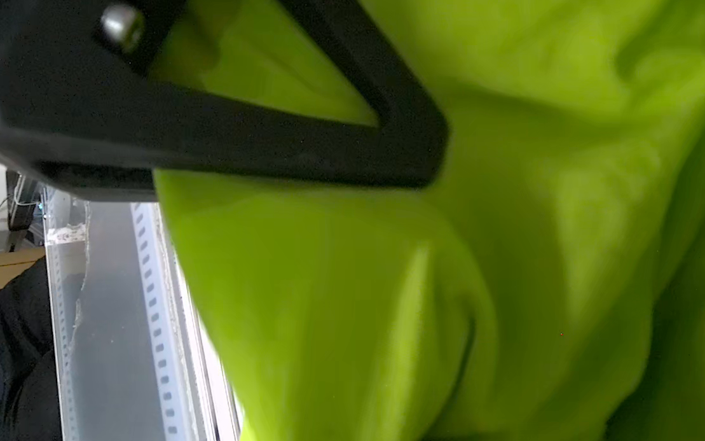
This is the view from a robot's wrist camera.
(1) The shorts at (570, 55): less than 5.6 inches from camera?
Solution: yes
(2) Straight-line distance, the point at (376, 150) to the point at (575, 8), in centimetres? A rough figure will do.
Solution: about 4 centimetres
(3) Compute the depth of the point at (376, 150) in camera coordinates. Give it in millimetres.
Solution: about 71 millimetres
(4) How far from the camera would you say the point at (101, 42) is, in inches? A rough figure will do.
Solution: about 2 inches
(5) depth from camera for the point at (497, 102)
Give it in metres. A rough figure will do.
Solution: about 0.07 metres
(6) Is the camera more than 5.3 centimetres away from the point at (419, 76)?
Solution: yes
